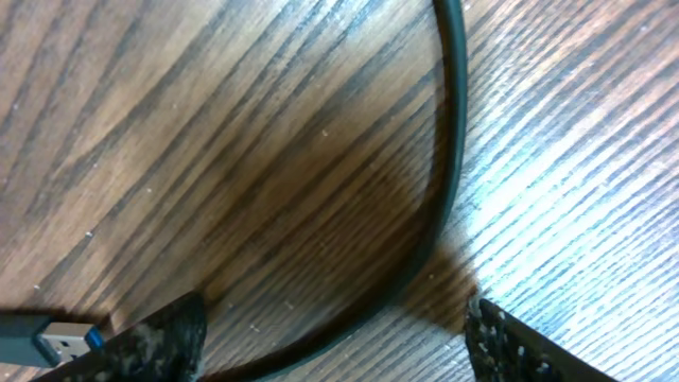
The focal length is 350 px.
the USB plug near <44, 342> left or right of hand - Left.
